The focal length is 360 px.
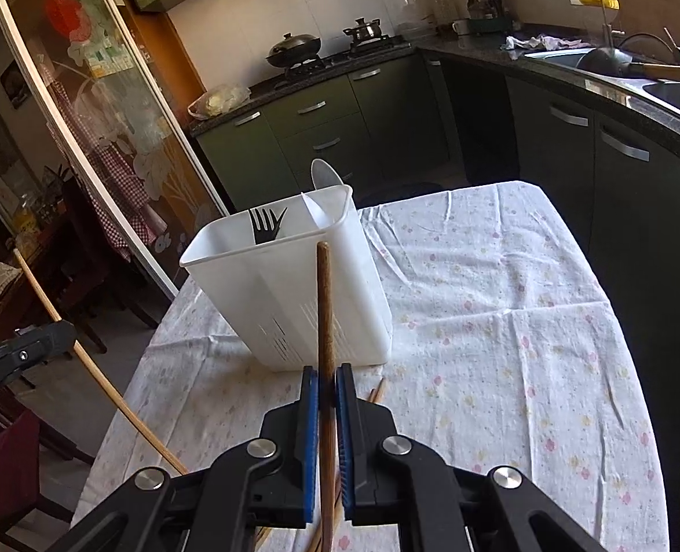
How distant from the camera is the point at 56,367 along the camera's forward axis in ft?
6.566

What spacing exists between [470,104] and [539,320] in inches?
47.52

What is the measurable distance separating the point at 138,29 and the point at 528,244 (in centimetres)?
212.0

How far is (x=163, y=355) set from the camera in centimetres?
45.1

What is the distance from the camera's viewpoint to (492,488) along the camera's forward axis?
62 millimetres

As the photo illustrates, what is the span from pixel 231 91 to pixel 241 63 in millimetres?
441

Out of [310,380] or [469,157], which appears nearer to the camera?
[310,380]

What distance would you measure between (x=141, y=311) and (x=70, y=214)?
710mm

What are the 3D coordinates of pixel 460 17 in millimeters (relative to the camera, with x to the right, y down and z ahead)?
(730, -1539, 1617)

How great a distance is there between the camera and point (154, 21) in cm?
154.7

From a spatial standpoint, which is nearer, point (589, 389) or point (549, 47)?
point (589, 389)

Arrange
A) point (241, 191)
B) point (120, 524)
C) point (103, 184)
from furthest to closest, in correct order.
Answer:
1. point (241, 191)
2. point (103, 184)
3. point (120, 524)

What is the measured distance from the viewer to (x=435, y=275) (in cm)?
39.0

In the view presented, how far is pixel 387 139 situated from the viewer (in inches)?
72.43

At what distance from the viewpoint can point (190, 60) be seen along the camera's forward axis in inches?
74.74

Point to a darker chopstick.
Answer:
[324,316]

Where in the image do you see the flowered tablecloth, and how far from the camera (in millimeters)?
[498,316], 311 millimeters

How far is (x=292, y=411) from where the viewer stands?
3.81 inches

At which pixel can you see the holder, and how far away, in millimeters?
(266,293), 274 millimeters

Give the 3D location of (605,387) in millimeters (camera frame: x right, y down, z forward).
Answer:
(219, 87, 222)
